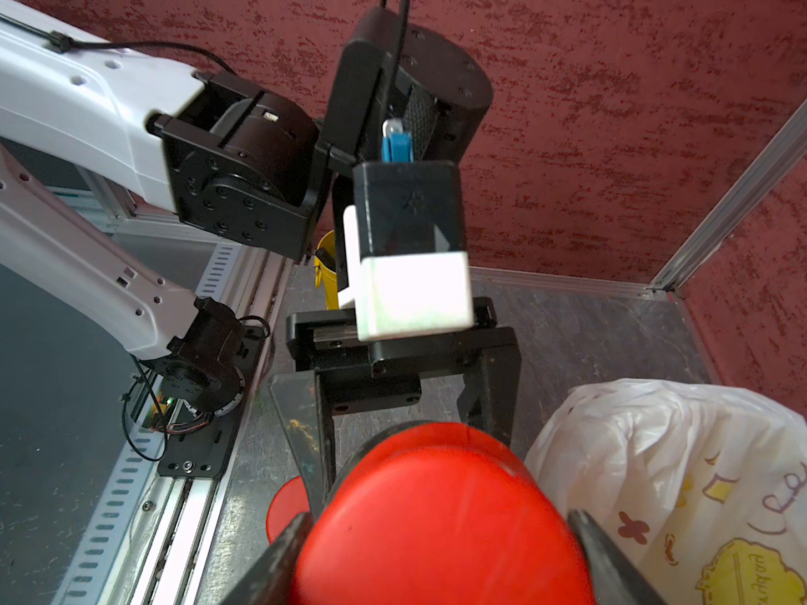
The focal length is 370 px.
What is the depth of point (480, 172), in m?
0.589
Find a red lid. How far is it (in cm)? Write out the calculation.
Location: (444, 517)
Opposite edges: (305, 543), (578, 543)
Apparent size = 578 - 305 = 273 px
Physical size ≈ 5.6 cm
Distance = focal length * physical size / apparent size = 370 * 5.6 / 273 = 7.6 cm
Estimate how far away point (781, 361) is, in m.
0.544
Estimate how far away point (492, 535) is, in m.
0.074
